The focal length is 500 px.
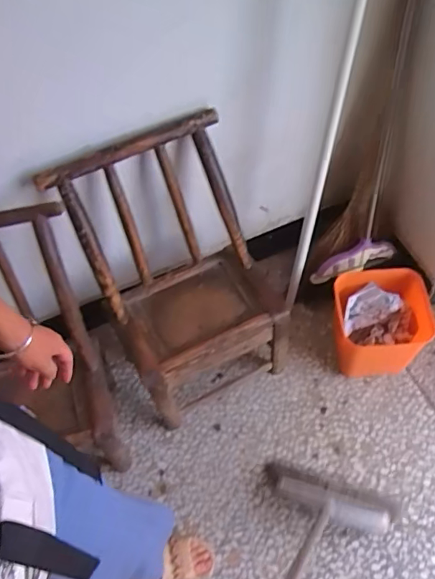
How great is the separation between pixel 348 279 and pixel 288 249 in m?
0.368

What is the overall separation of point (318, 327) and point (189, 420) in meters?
0.465

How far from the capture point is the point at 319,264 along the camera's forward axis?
147.2 centimetres

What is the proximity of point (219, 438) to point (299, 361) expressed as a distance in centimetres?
32.3

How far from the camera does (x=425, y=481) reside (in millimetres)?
1208

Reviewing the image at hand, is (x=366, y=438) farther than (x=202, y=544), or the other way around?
(x=366, y=438)

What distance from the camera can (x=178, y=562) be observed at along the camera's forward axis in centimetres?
110.4

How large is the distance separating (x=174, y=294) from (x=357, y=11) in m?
0.733

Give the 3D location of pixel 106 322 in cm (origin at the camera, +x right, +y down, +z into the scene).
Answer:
(-33.9, 10.3, 152.4)

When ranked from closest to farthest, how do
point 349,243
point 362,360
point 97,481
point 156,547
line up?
point 97,481 < point 156,547 < point 362,360 < point 349,243

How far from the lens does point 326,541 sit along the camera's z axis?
114.9 centimetres

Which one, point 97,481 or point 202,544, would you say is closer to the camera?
point 97,481

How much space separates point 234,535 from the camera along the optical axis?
117.5 centimetres

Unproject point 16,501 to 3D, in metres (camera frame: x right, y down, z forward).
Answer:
(-0.177, 0.187, 0.426)

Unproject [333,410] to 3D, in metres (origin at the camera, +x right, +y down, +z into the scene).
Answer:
(0.317, 0.334, 1.329)

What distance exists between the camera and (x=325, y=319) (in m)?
1.459

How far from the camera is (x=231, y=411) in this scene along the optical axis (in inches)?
53.31

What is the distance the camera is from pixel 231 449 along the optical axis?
4.252 ft

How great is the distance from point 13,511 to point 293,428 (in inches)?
39.09

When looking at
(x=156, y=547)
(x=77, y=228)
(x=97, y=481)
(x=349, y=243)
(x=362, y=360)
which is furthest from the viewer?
(x=349, y=243)

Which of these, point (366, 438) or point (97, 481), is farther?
point (366, 438)

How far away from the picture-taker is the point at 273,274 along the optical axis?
5.146 ft

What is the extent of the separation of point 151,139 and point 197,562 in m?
0.972
